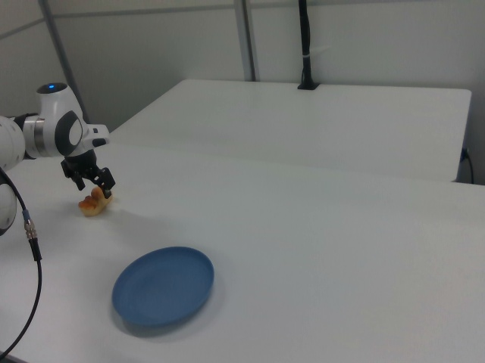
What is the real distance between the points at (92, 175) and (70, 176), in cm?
10.2
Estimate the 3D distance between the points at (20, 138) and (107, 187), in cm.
42.9
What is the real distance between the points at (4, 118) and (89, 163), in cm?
39.7
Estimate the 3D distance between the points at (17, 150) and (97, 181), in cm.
43.3
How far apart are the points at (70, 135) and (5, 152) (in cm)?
26.9
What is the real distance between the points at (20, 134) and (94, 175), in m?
0.410
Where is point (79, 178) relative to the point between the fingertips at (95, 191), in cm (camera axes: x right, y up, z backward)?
-4.1, 3.7, 0.7
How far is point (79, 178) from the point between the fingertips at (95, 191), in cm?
5.7
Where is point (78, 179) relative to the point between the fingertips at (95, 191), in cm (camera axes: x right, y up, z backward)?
-4.4, 3.5, 1.1
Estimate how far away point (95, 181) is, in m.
1.244
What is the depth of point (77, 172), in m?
1.245
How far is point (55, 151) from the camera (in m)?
1.035
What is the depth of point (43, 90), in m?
1.060
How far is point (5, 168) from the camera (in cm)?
81.0
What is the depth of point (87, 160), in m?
1.198
